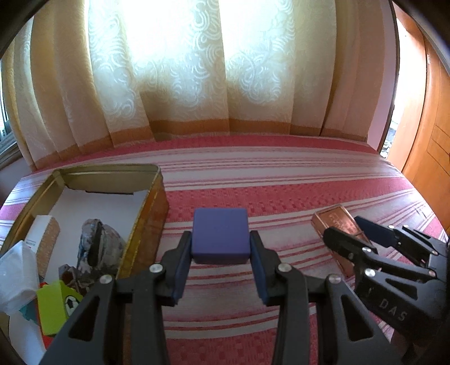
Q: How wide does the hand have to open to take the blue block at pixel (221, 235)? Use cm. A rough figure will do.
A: 4
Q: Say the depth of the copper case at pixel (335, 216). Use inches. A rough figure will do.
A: 6
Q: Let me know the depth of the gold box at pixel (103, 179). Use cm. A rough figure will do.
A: 19
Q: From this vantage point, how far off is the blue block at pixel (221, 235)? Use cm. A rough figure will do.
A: 11
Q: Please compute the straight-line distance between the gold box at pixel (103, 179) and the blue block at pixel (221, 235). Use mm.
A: 182
